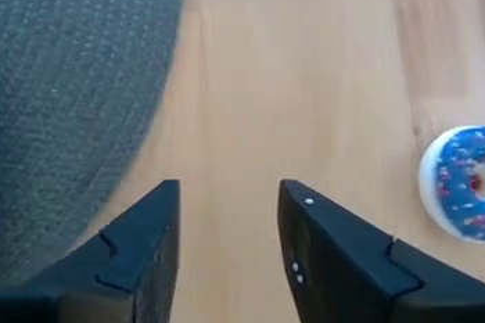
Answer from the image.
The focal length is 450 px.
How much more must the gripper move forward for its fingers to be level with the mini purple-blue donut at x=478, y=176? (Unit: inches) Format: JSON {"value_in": 3.0}
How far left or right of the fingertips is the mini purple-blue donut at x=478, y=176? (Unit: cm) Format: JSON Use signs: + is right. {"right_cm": 11.8}
